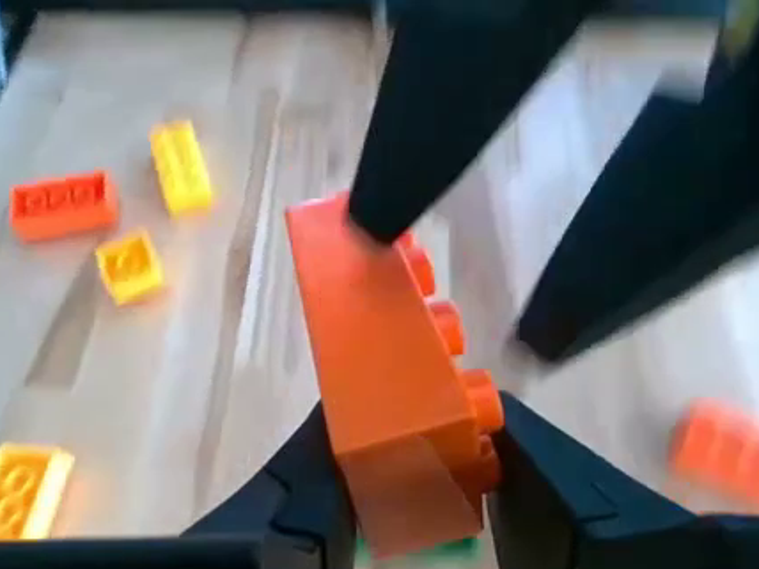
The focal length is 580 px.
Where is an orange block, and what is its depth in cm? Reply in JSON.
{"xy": [59, 206], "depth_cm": 38.0}
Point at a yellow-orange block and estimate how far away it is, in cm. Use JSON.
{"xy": [27, 472], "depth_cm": 29.9}
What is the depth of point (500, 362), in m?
0.347
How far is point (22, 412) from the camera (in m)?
0.333
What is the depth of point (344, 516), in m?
0.079
